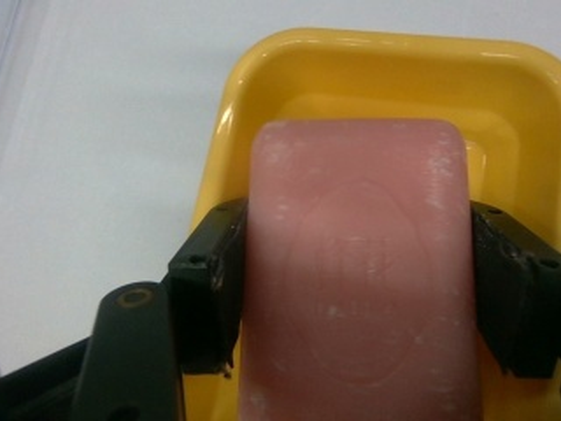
Query: What's the distance from my viewpoint to the pink soap bar located at (360, 218)?
Result: 7.3cm
Query: Camera distance of the yellow dish located at (400, 60)?
Result: 10.1cm
Query: Depth to pixel (526, 385), please.
Result: 6.8cm
Query: Identify whichever of pixel (519, 397) and pixel (504, 207) lies farther from the camera.
Result: pixel (504, 207)
Query: Judging from the image, how far is pixel (504, 207) from the yellow dish located at (400, 60)?
Result: 5.1cm
Query: Range to pixel (32, 67)?
Result: 17.4cm
Query: How much distance lies between pixel (486, 348) and the pink soap bar located at (360, 218), point to point?
Result: 3.7cm
Query: Pixel (253, 78): less than 20cm from camera? True or false?
Result: true
